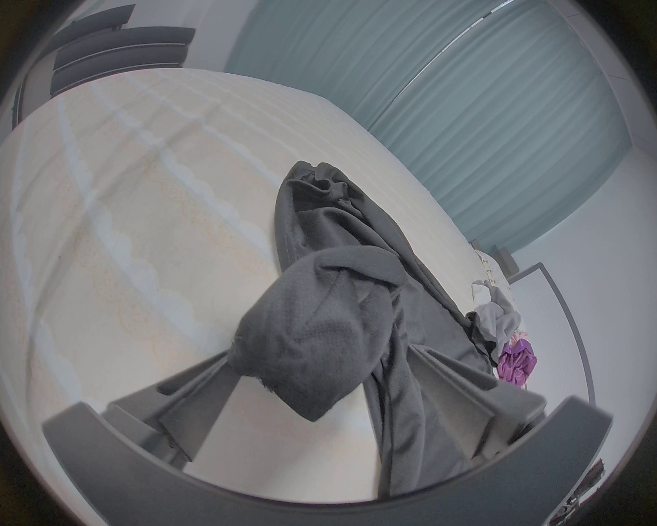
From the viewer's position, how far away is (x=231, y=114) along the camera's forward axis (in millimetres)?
200

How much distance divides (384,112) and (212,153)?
55.87 inches

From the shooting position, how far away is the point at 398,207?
1.207 feet

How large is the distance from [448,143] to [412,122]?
305 mm

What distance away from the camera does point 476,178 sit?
40.61 inches

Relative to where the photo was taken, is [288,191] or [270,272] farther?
[288,191]

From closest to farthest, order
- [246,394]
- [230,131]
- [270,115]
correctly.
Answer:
[246,394]
[230,131]
[270,115]

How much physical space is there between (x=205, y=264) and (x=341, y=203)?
0.154 metres

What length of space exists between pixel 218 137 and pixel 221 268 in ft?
0.553

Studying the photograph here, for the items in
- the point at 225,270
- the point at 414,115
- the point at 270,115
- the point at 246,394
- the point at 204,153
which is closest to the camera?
the point at 246,394

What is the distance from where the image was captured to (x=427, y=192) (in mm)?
911

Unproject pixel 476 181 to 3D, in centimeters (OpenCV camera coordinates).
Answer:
(115.3, -62.5, 104.6)

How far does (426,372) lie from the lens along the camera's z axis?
71mm

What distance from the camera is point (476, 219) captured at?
1215 millimetres

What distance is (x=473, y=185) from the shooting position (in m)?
1.072

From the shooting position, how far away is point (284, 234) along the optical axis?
0.442ft

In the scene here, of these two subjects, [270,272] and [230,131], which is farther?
[230,131]

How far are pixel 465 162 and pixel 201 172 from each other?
1.587 meters

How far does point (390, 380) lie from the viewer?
11.9cm

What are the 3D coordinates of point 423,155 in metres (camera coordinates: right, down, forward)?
(0.721, -0.803, 1.117)

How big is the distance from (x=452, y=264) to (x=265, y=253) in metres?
0.498

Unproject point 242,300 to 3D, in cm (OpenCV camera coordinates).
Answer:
(-5.3, 2.3, 10.2)
